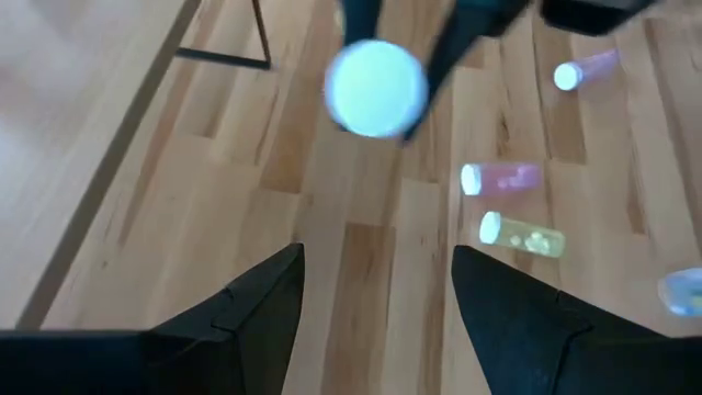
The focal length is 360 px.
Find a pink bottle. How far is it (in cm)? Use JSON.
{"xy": [488, 179], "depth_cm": 30.5}
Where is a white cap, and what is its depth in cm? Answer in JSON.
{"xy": [376, 80], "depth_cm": 10.0}
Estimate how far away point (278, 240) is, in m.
0.293
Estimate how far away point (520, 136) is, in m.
0.343
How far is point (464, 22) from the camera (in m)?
0.140
